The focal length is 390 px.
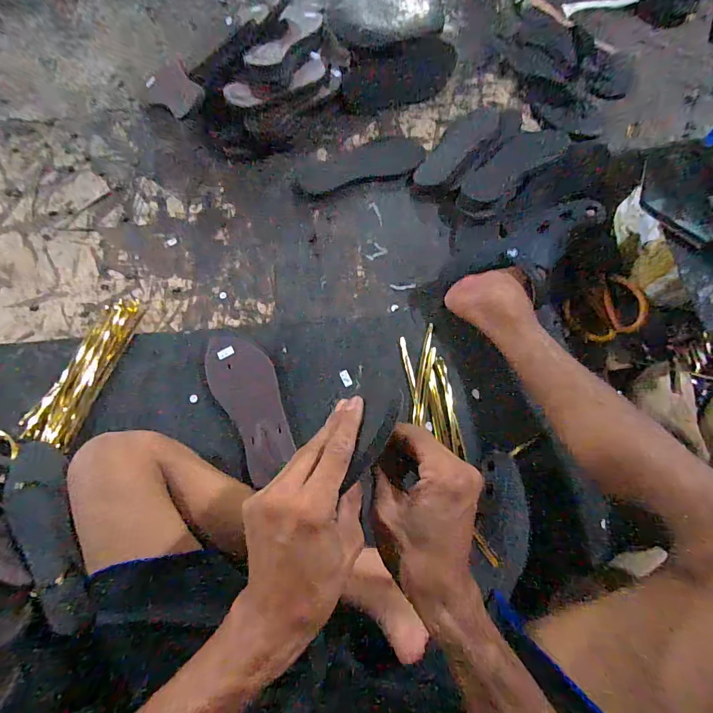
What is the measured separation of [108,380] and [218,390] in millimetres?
179

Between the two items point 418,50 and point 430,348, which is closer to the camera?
point 430,348

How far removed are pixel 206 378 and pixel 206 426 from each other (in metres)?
0.074

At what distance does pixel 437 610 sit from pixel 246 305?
20.63 inches

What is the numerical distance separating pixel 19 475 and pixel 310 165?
66.8cm

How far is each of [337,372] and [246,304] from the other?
200 mm

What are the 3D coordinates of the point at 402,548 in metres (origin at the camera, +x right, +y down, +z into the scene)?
(0.032, 0.136, 0.273)

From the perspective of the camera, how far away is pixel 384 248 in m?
0.666

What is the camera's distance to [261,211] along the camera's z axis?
0.698 m

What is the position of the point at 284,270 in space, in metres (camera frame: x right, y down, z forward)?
(-0.123, -0.146, 0.657)

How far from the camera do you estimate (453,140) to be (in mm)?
719

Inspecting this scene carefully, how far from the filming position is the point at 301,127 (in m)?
0.726

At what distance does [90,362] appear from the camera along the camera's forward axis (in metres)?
0.619

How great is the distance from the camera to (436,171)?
0.693 meters

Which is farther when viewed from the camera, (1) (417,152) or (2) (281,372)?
(1) (417,152)

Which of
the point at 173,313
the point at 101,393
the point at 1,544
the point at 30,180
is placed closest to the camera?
the point at 1,544

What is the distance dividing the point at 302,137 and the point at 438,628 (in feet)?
2.525

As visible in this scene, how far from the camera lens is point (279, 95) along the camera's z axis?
0.717 m

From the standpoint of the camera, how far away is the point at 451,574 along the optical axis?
267mm

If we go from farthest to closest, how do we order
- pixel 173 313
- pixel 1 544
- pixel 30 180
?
pixel 30 180 > pixel 173 313 > pixel 1 544

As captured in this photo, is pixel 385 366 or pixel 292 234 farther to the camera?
pixel 292 234

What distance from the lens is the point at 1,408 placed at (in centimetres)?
60.4

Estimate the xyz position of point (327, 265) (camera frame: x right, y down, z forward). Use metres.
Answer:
(-0.050, -0.157, 0.661)
